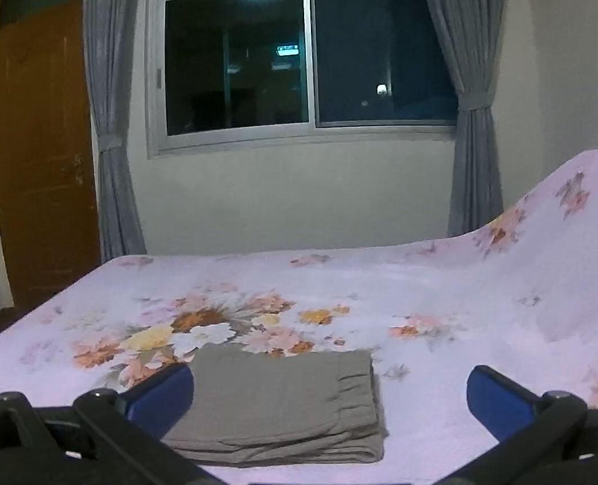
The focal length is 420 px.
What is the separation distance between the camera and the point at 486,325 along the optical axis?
75.3 centimetres

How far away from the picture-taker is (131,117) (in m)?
2.193

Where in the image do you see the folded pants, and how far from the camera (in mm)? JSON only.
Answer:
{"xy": [280, 409], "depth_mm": 515}

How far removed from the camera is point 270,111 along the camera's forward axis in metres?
2.226

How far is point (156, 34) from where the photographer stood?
213.4cm

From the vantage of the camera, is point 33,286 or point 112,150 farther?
point 33,286

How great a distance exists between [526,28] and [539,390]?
7.194 ft

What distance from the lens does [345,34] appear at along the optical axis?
2104mm

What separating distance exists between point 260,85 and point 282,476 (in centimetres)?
210.4

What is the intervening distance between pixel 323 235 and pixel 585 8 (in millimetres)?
1755

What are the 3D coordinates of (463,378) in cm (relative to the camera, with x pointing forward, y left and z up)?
(60.2, -25.5, -21.2)

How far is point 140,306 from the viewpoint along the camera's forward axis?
1.053m

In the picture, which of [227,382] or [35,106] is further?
[35,106]

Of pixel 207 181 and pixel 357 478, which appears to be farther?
pixel 207 181

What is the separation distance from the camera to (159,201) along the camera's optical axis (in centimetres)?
226.7

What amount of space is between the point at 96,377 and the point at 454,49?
2.100m

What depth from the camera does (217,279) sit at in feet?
4.064

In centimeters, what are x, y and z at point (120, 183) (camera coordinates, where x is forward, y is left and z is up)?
(211.5, 95.8, 32.1)
